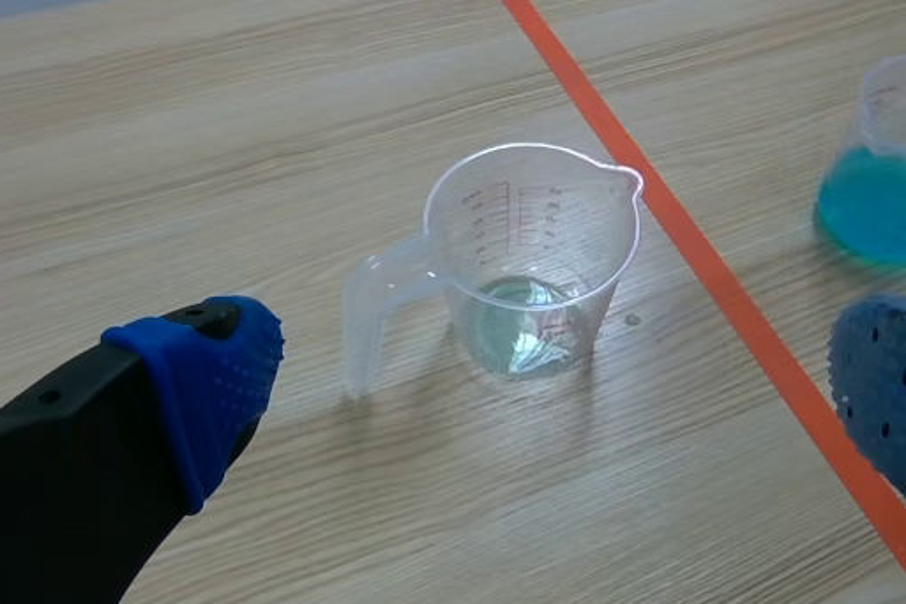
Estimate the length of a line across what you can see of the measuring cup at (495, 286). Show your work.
Real size ≈ 11.1 cm
Endpoints: (480, 152), (505, 375)
Apparent size = √((505 − 480)² + (375 − 152)²) = 224 px
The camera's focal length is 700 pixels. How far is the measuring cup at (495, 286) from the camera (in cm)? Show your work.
Distance from the camera = focal length × real size ÷ apparent size = 700 × 11.1 ÷ 224 = 34.7 cm
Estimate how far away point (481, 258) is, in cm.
37.4
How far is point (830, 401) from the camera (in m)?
0.35
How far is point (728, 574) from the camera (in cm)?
30.2
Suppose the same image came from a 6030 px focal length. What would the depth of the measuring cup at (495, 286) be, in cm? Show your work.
Distance from the camera = focal length × real size ÷ apparent size = 6030 × 11.1 ÷ 224 = 298.8 cm
